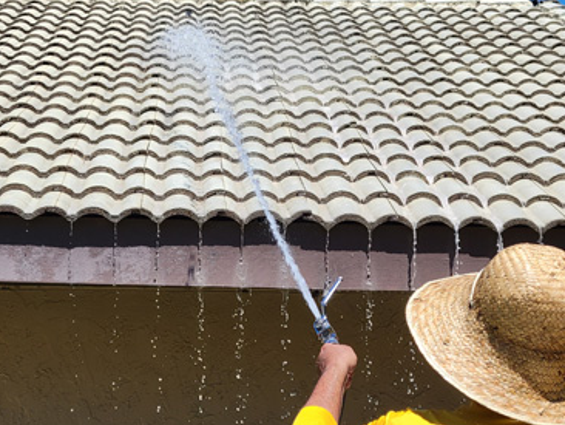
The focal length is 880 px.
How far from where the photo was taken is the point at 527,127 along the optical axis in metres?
5.14

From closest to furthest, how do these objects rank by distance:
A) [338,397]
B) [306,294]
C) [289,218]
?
[338,397] < [306,294] < [289,218]

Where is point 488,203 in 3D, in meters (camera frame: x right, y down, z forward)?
(0.95, -0.04, 4.13)

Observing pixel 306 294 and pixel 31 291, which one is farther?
pixel 31 291

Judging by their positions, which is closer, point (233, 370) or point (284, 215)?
point (284, 215)

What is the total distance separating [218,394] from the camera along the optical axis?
5220 mm

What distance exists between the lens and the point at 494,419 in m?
1.98

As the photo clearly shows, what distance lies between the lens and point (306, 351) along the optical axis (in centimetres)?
524

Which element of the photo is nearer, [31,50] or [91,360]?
[91,360]

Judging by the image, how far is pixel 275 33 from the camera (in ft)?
24.7

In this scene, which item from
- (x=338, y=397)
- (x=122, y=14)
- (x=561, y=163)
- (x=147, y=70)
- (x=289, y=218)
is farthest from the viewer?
(x=122, y=14)

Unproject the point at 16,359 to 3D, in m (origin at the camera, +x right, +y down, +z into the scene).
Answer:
(-1.59, 0.87, 5.17)

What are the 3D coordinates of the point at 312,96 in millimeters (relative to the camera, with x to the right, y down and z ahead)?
(187, -723, 5597)

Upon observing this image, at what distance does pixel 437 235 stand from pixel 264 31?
13.5 feet

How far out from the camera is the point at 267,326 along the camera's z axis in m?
5.25

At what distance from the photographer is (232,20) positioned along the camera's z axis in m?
8.01

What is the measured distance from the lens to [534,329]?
1.95 meters

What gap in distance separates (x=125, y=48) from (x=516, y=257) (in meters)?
5.17

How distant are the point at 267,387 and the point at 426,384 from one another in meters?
0.95

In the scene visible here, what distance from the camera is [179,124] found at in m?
4.98

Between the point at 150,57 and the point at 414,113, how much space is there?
6.89 feet

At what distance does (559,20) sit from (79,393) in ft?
17.5

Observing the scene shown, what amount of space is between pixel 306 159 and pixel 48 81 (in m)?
2.11
